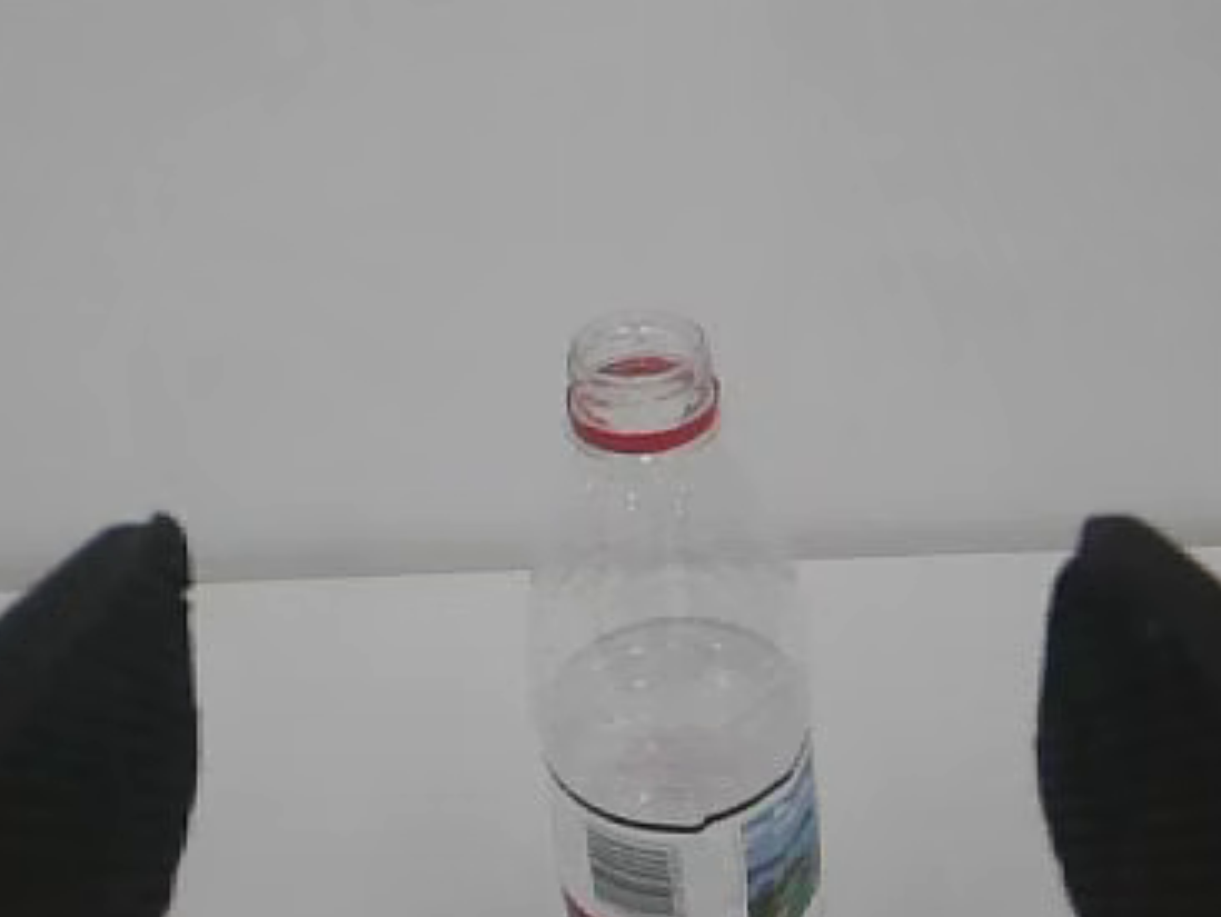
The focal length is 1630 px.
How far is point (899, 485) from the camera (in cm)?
61.0
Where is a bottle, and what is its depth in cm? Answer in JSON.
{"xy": [668, 681], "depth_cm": 34.1}
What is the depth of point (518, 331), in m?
0.588
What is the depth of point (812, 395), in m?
0.593
